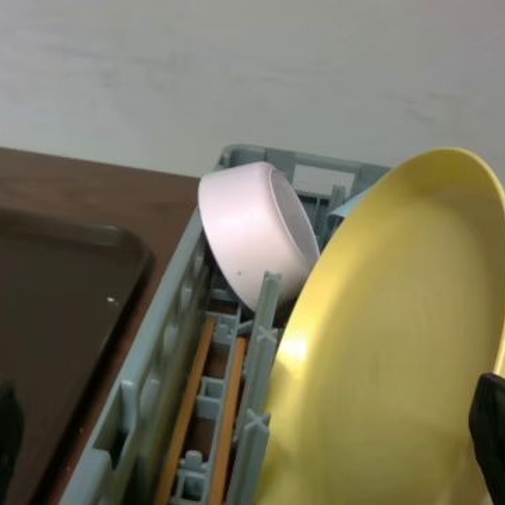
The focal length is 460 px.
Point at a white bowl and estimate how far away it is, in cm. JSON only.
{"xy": [258, 229], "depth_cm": 29.8}
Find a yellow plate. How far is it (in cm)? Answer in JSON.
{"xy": [417, 316], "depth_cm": 19.8}
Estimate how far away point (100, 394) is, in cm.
29.7
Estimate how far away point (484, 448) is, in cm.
9.0
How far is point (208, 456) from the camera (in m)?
0.265
